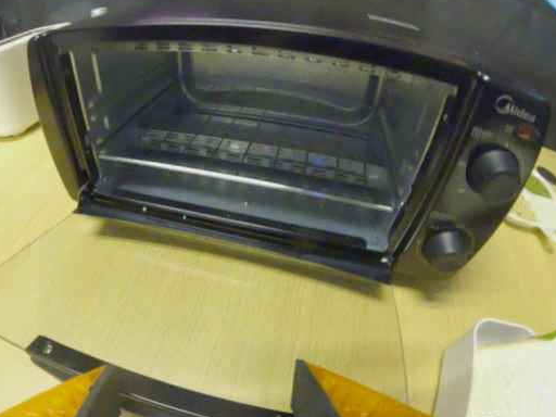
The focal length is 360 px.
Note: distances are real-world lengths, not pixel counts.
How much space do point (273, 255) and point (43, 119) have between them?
0.220m

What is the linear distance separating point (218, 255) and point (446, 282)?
0.208 m

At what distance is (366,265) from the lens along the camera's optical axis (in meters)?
0.273

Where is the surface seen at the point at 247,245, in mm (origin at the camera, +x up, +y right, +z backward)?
(-33, -24, -276)

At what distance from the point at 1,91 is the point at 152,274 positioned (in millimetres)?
392

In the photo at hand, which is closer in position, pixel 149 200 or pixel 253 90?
pixel 149 200

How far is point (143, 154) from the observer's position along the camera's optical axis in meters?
0.336

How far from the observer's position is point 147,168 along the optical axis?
318 millimetres

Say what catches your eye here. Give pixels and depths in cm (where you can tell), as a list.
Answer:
- black toaster oven [290, 142]
- white dish [470, 350]: 19.8 cm
- small plate [541, 213]

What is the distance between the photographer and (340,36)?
17.4 cm

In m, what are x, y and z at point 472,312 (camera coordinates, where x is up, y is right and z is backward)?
(-0.099, 0.179, -0.272)

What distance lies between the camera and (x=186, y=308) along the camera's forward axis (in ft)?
0.824

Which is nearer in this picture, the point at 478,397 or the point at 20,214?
the point at 478,397

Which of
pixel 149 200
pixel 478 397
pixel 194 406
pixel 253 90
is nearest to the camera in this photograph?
pixel 194 406

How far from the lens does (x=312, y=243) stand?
0.921ft

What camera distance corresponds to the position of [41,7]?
1.837ft

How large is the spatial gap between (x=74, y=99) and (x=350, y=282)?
0.902ft

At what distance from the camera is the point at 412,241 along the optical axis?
0.257 metres
